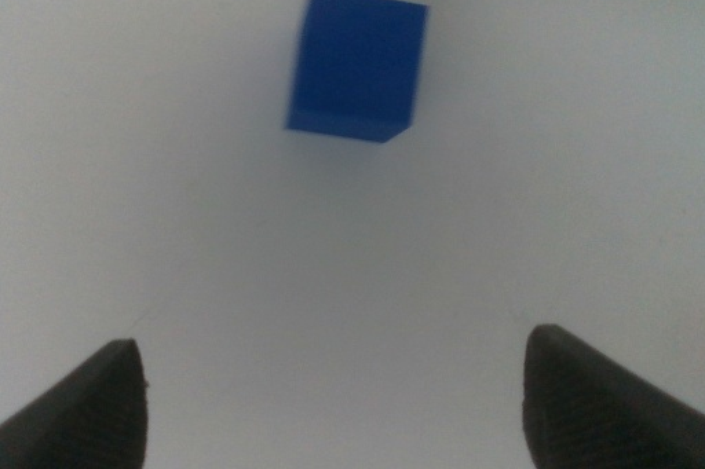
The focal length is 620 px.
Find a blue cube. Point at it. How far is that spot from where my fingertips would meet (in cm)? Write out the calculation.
Where the fingertips would meet: at (339, 384), depth ≈ 11.9 cm
Blue cube: at (354, 63), depth ≈ 24.3 cm
Ahead = object depth − fingertip depth = 24.3 − 11.9 = 12.4 cm
Right of the fingertips ≈ 1.0 cm
Down from the fingertips ≈ -9.3 cm
Straight-line distance = √(ahead² + right² + down²) = √(12.4² + 1.0² + (-9.3)²) = 15.5 cm
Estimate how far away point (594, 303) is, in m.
0.311
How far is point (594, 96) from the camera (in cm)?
31.5
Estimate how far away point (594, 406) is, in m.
0.092
